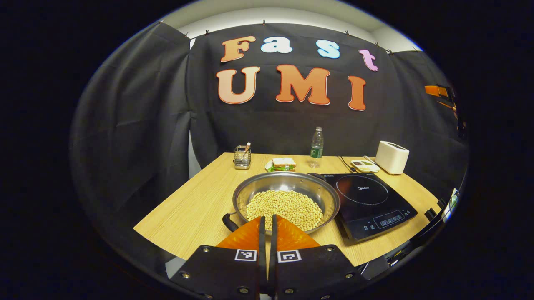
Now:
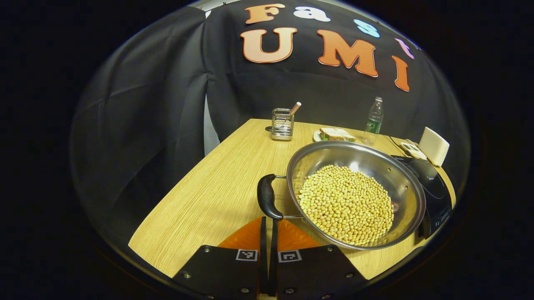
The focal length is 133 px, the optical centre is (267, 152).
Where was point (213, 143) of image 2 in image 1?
[196, 170]
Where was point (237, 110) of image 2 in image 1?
[215, 144]
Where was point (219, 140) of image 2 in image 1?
[200, 168]
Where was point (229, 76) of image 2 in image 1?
[207, 115]
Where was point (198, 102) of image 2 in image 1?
[183, 137]
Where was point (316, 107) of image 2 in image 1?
[275, 139]
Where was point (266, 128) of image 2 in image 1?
[233, 160]
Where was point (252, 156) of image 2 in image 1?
[219, 180]
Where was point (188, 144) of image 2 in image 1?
[176, 171]
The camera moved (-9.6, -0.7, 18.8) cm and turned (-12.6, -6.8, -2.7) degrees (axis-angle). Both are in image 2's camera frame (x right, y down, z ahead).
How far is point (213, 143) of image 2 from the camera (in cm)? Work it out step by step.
In image 1: (196, 170)
Lens distortion: too large to triangulate
Depth ~ 78.2 cm
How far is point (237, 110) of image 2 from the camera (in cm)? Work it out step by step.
In image 1: (215, 144)
Lens distortion: too large to triangulate
Depth ~ 78.8 cm
